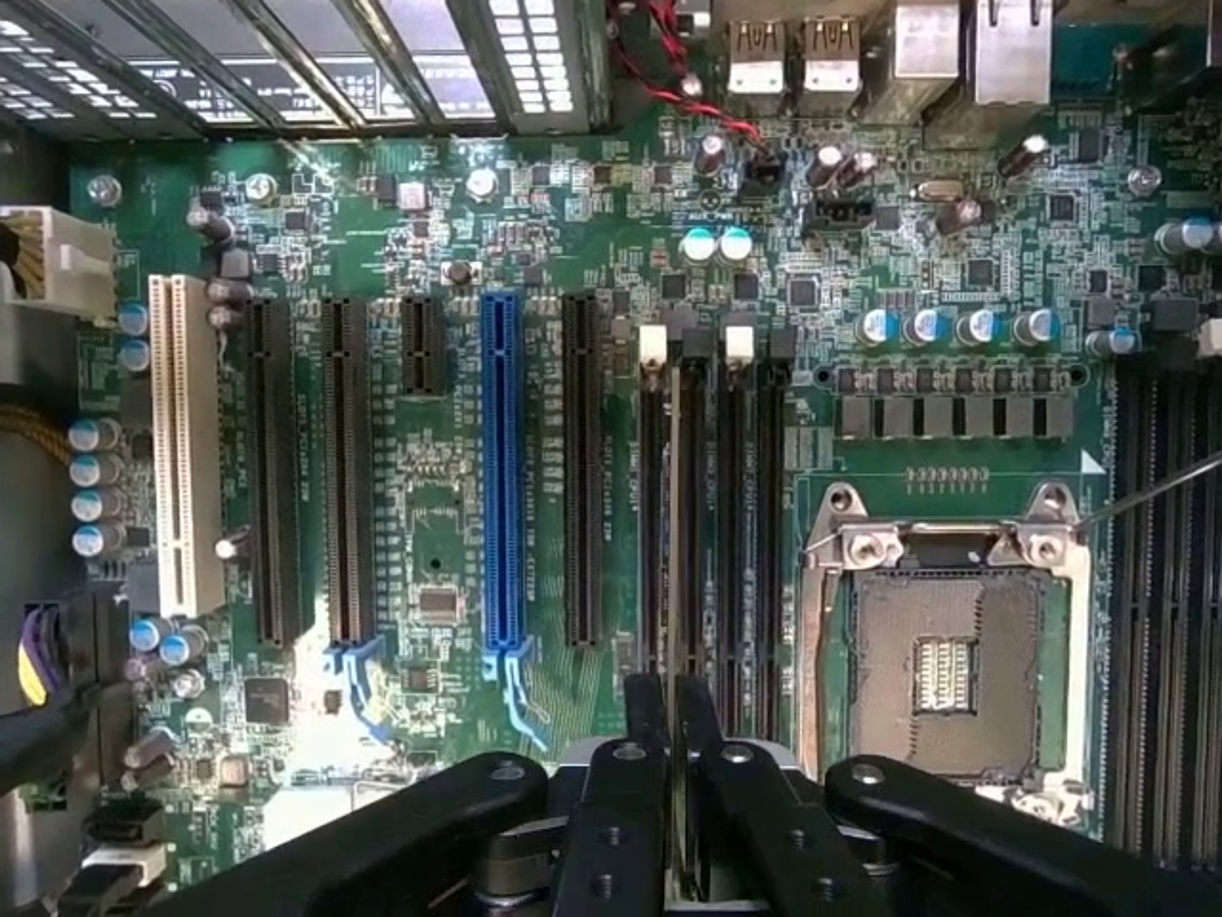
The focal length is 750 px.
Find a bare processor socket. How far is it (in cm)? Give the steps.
Location: (949, 669)
Opposite edges: (802, 652), (1089, 652)
Size in pixels = 1089 − 802 = 287 px
Actual size ≈ 7.6 cm
Depth = focal length × actual size ÷ size in pixels = 750 × 7.6 ÷ 287 = 19.9 cm
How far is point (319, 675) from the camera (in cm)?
20.3
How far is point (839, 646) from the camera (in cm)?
19.9
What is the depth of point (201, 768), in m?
0.204
